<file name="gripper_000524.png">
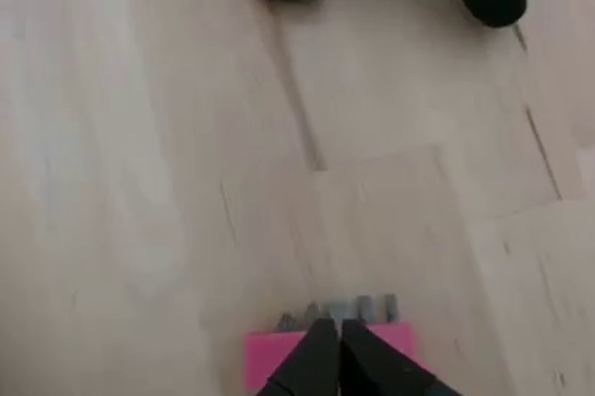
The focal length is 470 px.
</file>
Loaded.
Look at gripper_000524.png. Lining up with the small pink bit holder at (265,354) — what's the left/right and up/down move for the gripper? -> 1.9 centimetres left and 2.0 centimetres down
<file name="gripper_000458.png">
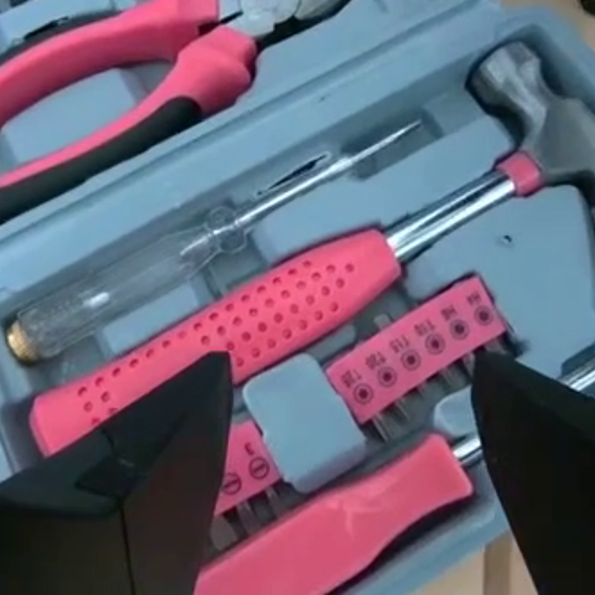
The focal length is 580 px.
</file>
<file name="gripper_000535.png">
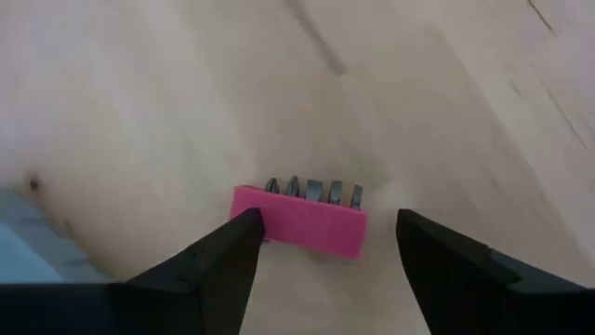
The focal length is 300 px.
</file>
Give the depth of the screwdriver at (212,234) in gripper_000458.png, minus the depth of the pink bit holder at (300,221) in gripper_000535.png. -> 6.0 centimetres
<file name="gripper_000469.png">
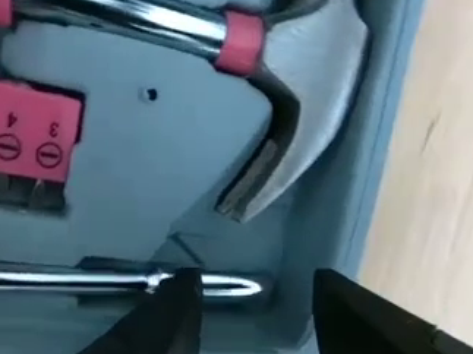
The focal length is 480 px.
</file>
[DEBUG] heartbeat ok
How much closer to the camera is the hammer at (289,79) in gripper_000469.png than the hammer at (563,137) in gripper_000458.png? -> 5.7 centimetres
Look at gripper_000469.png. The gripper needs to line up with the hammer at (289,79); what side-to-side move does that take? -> 0.8 centimetres right
